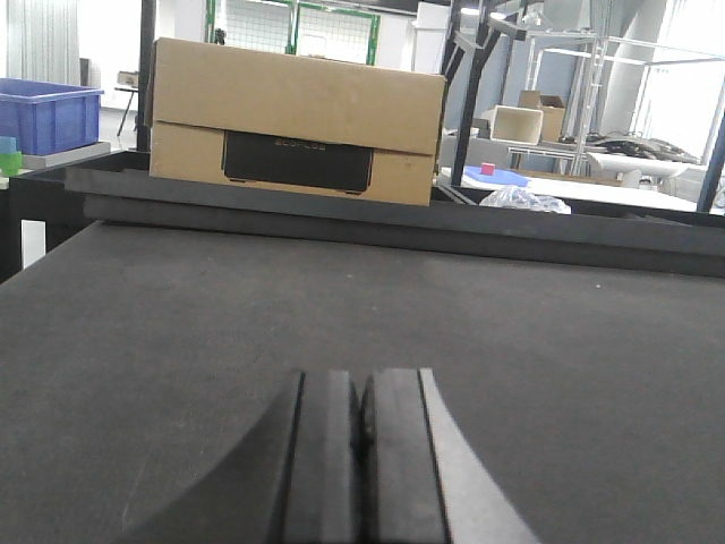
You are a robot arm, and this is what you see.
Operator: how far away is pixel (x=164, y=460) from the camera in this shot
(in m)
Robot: 0.373 metres
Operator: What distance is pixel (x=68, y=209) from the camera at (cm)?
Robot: 123.0 centimetres
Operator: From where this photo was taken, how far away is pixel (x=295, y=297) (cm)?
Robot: 67.1 centimetres
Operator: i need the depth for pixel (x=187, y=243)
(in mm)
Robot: 834 millimetres
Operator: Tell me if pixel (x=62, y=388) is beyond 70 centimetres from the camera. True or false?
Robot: false
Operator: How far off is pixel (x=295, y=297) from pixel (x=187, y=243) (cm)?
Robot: 24.9 centimetres
